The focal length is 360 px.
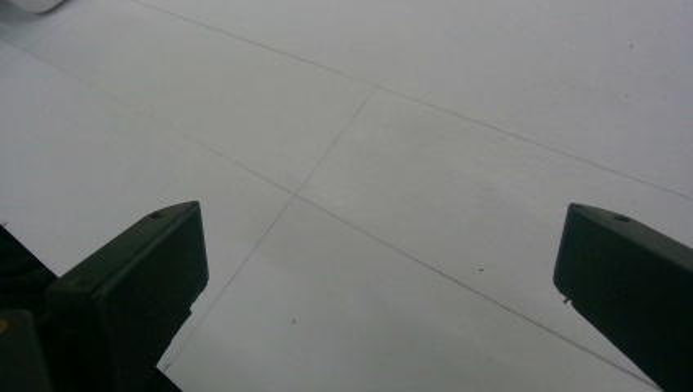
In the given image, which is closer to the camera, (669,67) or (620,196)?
(620,196)

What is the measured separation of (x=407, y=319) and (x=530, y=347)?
0.175 ft

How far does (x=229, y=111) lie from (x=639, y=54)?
26.5 cm

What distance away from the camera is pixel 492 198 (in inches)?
7.39

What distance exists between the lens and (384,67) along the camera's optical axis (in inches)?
9.59

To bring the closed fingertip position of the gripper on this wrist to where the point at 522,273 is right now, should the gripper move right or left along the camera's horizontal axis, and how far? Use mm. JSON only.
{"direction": "right", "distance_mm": 75}

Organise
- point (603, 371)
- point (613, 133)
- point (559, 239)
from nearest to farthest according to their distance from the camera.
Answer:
point (603, 371) → point (559, 239) → point (613, 133)

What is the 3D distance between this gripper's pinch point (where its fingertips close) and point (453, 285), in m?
0.080

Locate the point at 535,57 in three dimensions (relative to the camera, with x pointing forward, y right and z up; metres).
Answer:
(0.229, 0.123, 0.089)

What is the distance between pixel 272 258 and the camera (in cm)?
18.9

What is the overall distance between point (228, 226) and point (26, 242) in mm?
129

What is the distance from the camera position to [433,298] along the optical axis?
0.168m

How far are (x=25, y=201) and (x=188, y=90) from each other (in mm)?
128

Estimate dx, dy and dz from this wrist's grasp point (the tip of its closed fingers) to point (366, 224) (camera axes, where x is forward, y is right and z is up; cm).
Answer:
(7.8, 0.2, -0.9)

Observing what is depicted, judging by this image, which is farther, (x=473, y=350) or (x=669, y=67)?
(x=669, y=67)

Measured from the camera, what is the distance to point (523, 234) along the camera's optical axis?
0.176 metres

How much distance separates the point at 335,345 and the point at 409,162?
10.6 centimetres

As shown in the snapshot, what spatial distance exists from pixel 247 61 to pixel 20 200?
178 millimetres

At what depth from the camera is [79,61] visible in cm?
29.5

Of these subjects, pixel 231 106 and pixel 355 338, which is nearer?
pixel 355 338

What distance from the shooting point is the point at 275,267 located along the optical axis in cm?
18.7

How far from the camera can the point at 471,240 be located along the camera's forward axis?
0.586ft

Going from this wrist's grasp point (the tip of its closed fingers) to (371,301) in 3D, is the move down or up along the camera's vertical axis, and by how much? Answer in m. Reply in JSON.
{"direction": "down", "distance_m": 0.045}

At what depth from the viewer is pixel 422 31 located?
25.5 centimetres

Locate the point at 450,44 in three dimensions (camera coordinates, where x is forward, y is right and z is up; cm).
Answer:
(24.5, 7.2, 10.4)

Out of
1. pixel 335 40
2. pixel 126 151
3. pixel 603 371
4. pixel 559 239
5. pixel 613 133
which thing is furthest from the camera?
pixel 335 40

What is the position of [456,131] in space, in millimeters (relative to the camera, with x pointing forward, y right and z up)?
(211, 66, 38)
